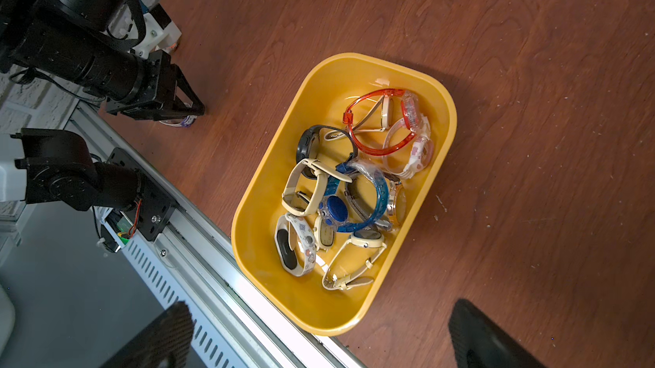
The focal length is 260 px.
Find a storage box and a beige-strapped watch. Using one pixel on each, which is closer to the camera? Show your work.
Storage box: pixel (349, 74), depth ≈ 30.0 cm
Beige-strapped watch: pixel (367, 238), depth ≈ 26.2 cm
Comparison: 26.2 < 30.0
Closer: beige-strapped watch
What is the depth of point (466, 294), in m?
0.251
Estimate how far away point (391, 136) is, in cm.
30.6
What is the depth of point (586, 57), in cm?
25.9
